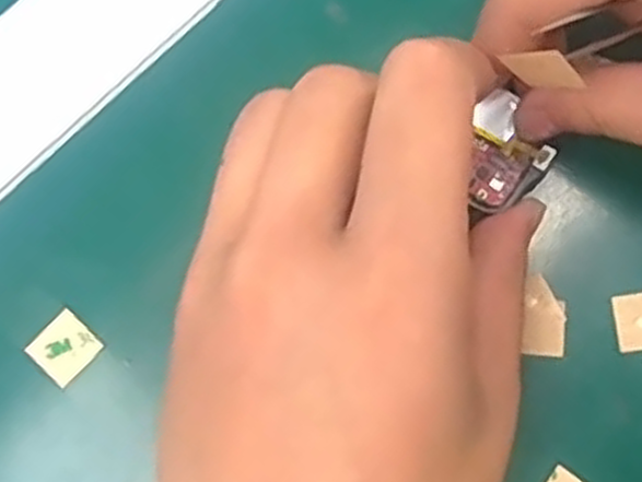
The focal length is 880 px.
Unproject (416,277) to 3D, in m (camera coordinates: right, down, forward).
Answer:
(0.018, 0.007, 0.161)

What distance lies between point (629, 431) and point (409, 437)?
9.1cm

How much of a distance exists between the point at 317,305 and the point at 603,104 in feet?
0.30

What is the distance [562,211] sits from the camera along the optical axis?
24.1cm

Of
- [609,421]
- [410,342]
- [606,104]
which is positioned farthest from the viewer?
[609,421]

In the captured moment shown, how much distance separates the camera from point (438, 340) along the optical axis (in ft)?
0.54

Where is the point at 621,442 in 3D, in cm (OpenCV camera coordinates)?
(8.1, 5.4, 23.1)

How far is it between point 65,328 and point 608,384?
0.485 feet

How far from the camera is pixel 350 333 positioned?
0.16 m

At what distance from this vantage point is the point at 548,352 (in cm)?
23.6

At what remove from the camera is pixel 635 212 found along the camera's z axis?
0.24m

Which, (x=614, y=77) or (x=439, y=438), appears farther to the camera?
(x=614, y=77)

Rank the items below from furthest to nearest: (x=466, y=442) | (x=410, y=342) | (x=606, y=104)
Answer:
1. (x=606, y=104)
2. (x=466, y=442)
3. (x=410, y=342)

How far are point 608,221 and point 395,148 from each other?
0.326ft

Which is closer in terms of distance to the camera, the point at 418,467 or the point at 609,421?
the point at 418,467

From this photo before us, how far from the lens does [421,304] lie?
161 mm

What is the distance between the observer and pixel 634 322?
0.23 m

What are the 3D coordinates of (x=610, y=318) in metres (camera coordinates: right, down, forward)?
(0.080, 0.021, 0.235)

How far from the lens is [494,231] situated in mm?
222

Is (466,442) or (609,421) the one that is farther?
(609,421)

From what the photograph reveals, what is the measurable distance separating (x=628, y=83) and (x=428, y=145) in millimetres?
66

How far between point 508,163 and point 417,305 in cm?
8.6

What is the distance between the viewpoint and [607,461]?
0.23 metres
